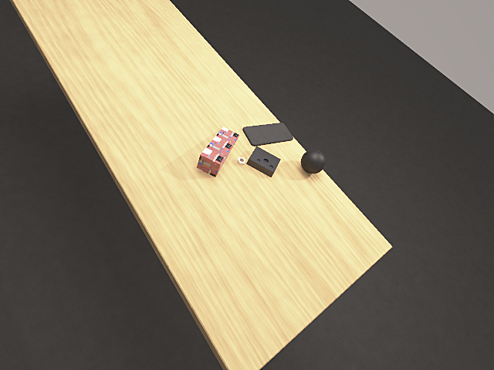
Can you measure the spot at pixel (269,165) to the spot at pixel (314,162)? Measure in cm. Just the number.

11.9

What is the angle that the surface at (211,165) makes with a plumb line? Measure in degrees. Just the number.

1

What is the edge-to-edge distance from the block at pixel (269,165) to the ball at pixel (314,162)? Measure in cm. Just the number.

5.8

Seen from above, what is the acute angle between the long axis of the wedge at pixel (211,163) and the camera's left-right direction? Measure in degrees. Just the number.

71

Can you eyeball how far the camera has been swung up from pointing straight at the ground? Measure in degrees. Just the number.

40

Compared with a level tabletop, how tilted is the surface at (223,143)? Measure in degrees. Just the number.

16

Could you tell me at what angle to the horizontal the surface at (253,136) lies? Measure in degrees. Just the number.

1

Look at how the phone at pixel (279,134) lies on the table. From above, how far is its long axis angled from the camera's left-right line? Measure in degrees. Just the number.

26

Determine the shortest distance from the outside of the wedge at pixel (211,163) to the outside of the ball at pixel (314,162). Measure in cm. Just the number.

18.3

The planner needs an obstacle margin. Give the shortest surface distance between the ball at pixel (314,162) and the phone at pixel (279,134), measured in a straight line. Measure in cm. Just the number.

7.7

